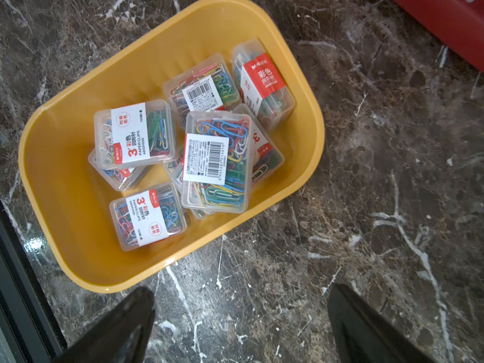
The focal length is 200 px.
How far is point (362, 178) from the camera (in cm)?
21.4
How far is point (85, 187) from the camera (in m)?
0.213
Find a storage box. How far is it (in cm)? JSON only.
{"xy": [71, 198], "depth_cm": 19.7}
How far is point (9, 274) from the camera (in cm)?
24.5
